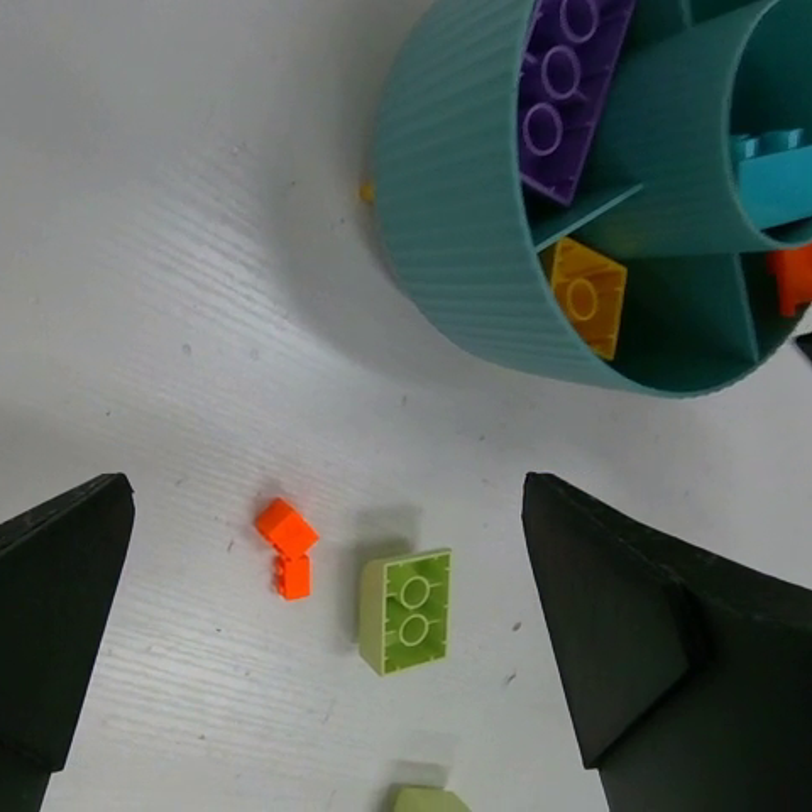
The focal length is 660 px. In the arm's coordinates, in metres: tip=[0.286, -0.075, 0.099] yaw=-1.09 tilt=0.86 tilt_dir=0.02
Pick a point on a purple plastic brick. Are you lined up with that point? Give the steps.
Purple plastic brick: pixel (577, 34)
Spot straight below the gripper: (209, 427)
Error right in the image ≈ 0.087 m
Error up in the image ≈ 0.116 m
Image right, in the arm's axes = (cos(yaw), sin(yaw)) = (cos(-1.09), sin(-1.09)) = (0.462, -0.887)
Image up, in the arm's axes = (-sin(yaw), cos(yaw)) = (0.887, 0.462)
Move = error right · image right + error up · image up = 0.087 · (0.462, -0.887) + 0.116 · (0.887, 0.462) = (0.143, -0.024) m
New position = tip + move = (0.286, -0.075) + (0.143, -0.024) = (0.429, -0.099) m
Length of the move = √(0.143² + (-0.024)²) = 0.145 m
Lined up (within 0.02 m)? 0.145 ≥ 0.02, so no
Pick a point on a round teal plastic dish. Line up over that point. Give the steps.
Round teal plastic dish: pixel (702, 322)
Spot straight below the gripper: (209, 427)
Error right in the image ≈ 0.154 m
Error up in the image ≈ 0.035 m
Image right, in the arm's axes = (cos(yaw), sin(yaw)) = (cos(-1.09), sin(-1.09)) = (0.462, -0.887)
Image up, in the arm's axes = (-sin(yaw), cos(yaw)) = (0.887, 0.462)
Move = error right · image right + error up · image up = 0.154 · (0.462, -0.887) + 0.035 · (0.887, 0.462) = (0.102, -0.120) m
New position = tip + move = (0.286, -0.075) + (0.102, -0.120) = (0.388, -0.195) m
Length of the move = √(0.102² + (-0.120)²) = 0.157 m
Lined up before the move (within 0.02 m)? 0.157 ≥ 0.02, so no
